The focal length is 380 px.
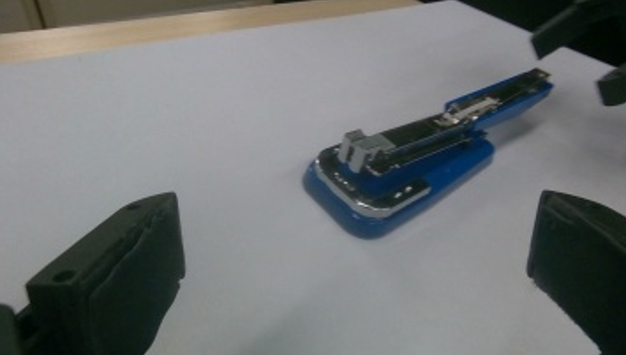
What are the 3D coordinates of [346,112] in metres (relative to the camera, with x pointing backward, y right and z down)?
(-0.282, 0.025, -0.048)

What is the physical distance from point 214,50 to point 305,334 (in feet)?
0.829

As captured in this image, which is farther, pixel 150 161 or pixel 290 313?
pixel 150 161

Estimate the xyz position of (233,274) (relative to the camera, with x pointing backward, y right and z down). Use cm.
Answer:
(-16.6, -3.4, 4.2)

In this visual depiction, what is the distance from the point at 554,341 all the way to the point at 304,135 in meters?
0.174

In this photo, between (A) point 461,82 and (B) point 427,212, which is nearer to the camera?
(B) point 427,212

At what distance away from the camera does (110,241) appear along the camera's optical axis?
7.0 cm

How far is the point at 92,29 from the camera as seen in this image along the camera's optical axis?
1.164 feet

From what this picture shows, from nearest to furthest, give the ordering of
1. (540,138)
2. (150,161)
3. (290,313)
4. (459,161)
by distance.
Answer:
1. (290,313)
2. (150,161)
3. (459,161)
4. (540,138)

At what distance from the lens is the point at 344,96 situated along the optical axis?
29.9cm

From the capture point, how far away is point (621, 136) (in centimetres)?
32.7

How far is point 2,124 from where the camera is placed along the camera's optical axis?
0.214 m

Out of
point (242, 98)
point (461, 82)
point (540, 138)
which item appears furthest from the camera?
point (461, 82)

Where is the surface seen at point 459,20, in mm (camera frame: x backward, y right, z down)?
(-506, 193, -207)

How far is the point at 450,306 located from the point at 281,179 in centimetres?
10.8

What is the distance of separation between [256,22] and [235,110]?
202mm

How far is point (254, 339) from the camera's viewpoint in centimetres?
14.6

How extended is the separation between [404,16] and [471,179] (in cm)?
30.6

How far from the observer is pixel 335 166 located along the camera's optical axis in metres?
0.204

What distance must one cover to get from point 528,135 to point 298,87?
184 mm

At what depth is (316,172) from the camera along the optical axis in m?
0.207

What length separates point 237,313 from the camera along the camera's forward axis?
15.3 cm

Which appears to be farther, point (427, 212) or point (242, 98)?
point (242, 98)
